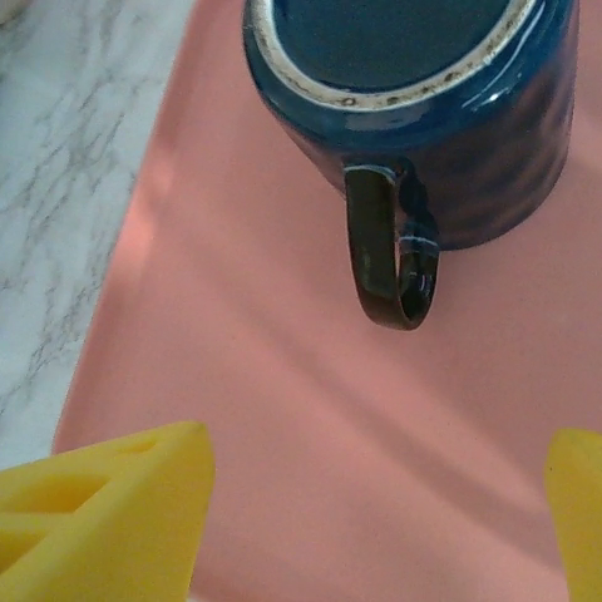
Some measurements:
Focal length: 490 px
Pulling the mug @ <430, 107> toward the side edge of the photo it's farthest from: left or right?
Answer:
left
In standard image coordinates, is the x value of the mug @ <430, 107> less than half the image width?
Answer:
no
